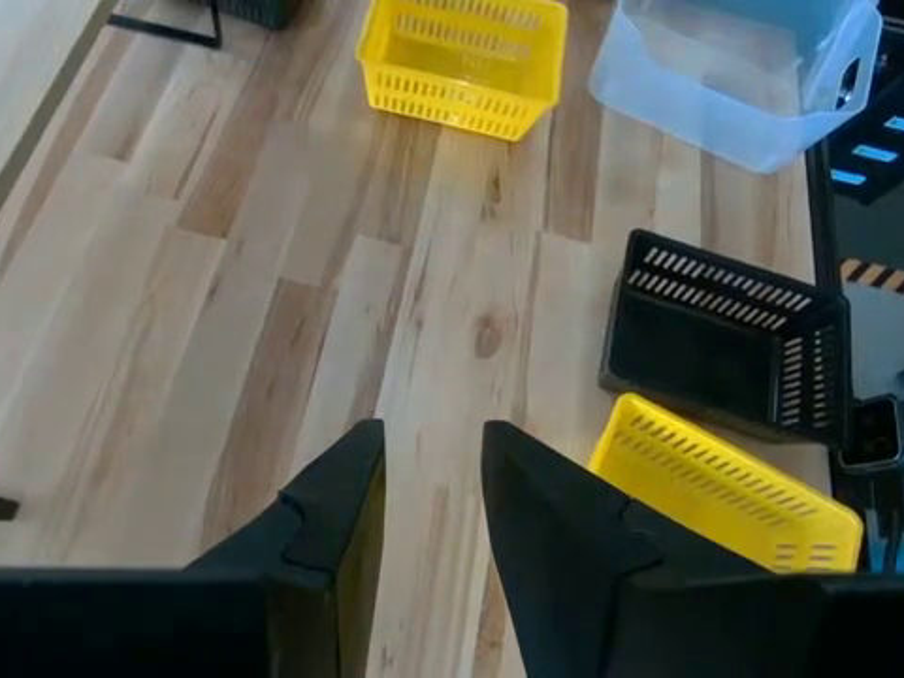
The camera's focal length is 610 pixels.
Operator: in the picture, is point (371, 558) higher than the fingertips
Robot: no
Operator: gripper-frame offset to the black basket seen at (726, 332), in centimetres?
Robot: right by 24.1 centimeters, down by 9.1 centimeters, forward by 33.4 centimeters
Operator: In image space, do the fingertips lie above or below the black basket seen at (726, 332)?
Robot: below
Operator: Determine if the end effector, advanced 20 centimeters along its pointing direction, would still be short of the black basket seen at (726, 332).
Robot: yes
